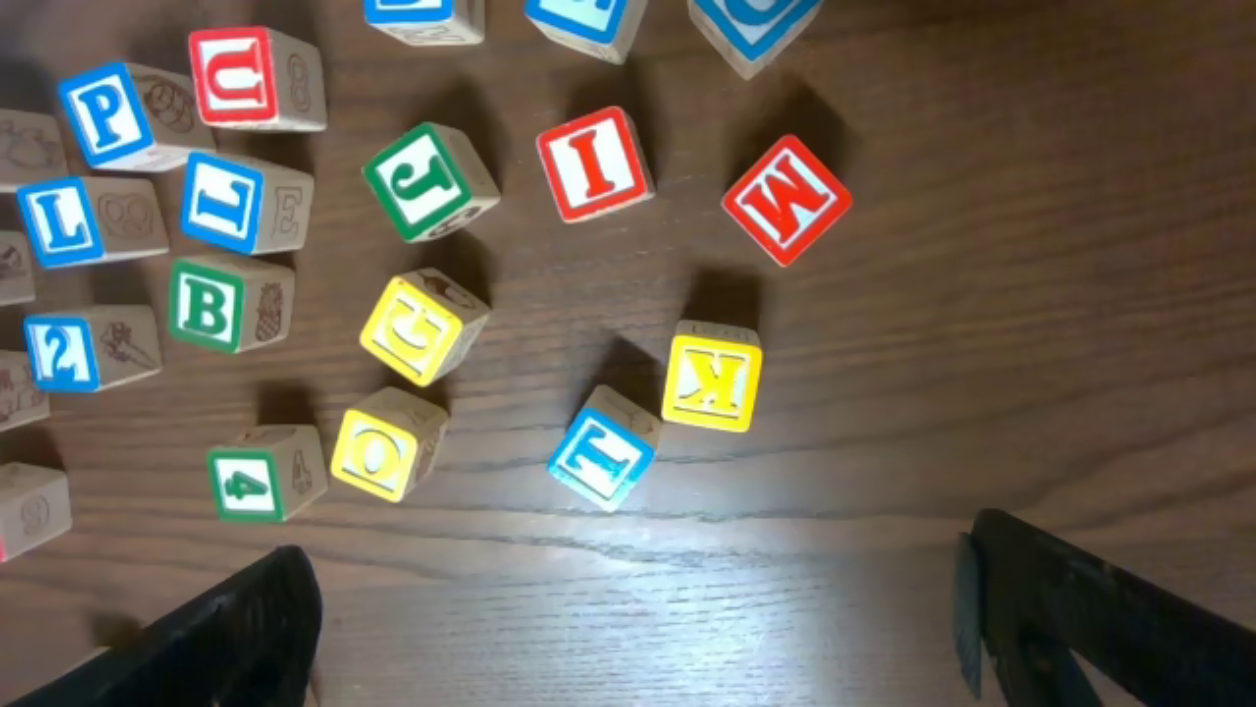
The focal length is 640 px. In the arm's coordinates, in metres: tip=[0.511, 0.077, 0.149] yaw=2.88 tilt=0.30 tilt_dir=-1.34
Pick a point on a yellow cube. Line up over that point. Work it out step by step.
Yellow cube: pixel (717, 354)
Going straight down, the gripper lands at: (675, 392)
Gap right in the image ≈ 0.014 m
Gap up in the image ≈ 0.014 m
Image right, in the arm's axes = (cos(yaw), sin(yaw)) = (cos(2.88), sin(2.88)) = (-0.966, 0.259)
Image up, in the arm's axes = (-sin(yaw), cos(yaw)) = (-0.259, -0.966)
Move = gap right * image right + gap up * image up = 0.014 * (-0.966, 0.259) + 0.014 * (-0.259, -0.966) = (-0.017, -0.010) m
Goal = tip + move = (0.511, 0.077) + (-0.017, -0.010) = (0.494, 0.067) m
Length of the move = sqrt((-0.017)^2 + (-0.010)^2) = 0.01972 m
Lined up before moving (within 0.02 m)? 0.01972 < 0.02, so yes
